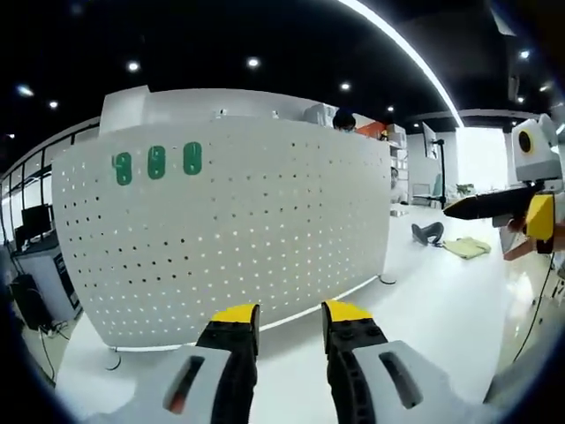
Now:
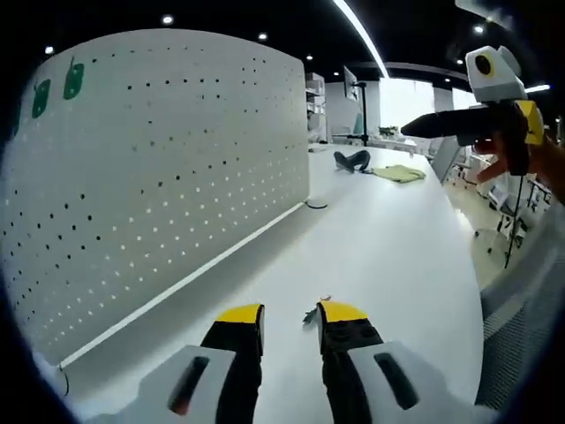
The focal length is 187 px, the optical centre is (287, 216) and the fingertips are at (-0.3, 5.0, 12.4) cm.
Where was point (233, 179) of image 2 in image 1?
[313, 249]
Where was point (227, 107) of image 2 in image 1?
[314, 190]
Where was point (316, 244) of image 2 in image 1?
[379, 317]
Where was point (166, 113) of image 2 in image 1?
[264, 191]
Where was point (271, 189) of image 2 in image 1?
[346, 259]
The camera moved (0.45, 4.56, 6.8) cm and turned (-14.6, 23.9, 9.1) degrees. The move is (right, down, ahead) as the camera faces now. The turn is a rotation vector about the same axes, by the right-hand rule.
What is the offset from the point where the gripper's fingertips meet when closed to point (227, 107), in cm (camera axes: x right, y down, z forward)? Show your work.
Match in image 1: (314, 190)
Lens distortion: too large to triangulate
Depth by eye ≈ 23.2 cm
Right of the camera ≈ -8.8 cm
Down from the camera ≈ -16.1 cm
From the fingertips = (right, down, depth) - fingertips = (-8.8, -16.1, 23.2) - (-0.3, 5.0, 12.4) = (-8.5, -21.1, 10.8) cm
Between the fingers? no
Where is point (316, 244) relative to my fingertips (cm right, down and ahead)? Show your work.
Match in image 1: (379, 317)
Lens distortion: too large to triangulate
Depth by eye ≈ 32.1 cm
Right of the camera = (x - centre x) × depth / focal length = (316 - 287) × 32.1 / 187 = 5.0 cm
Down from the camera = (y - centre y) × depth / focal length = (244 - 216) × 32.1 / 187 = 4.8 cm
From the fingertips = (right, down, depth) - fingertips = (5.0, 4.8, 32.1) - (-0.3, 5.0, 12.4) = (5.3, -0.2, 19.7) cm
Between the fingers? no
